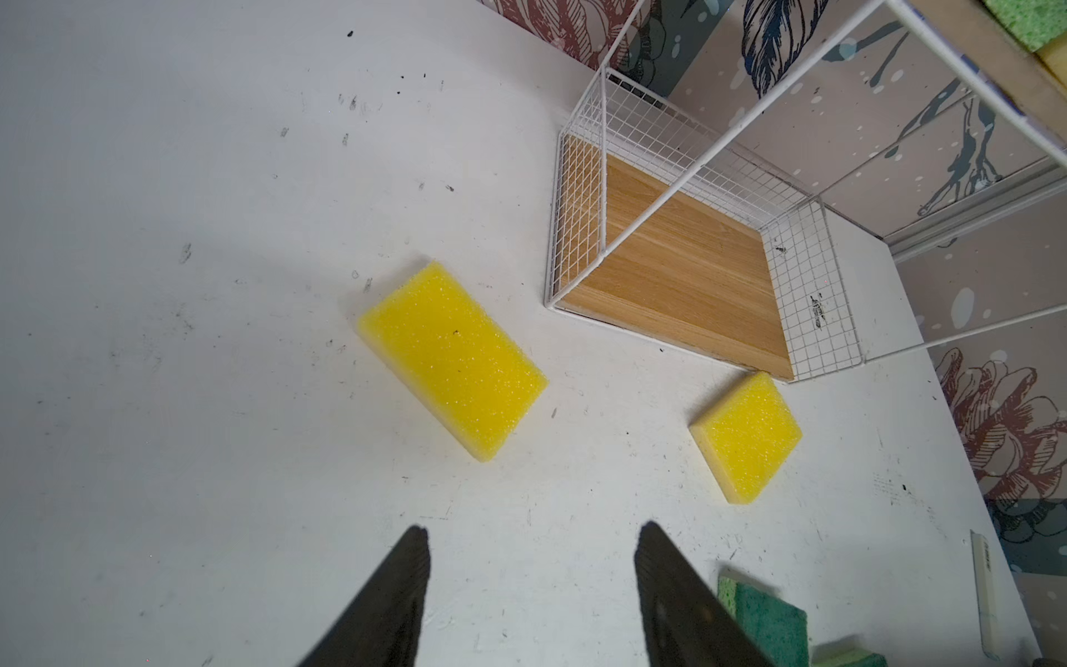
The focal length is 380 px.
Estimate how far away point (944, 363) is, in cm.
63.6
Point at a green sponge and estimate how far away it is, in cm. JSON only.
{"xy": [772, 621], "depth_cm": 27.7}
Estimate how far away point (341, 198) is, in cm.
27.4
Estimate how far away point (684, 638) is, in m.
0.07
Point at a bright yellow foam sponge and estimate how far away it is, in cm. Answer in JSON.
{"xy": [428, 329], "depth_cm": 24.3}
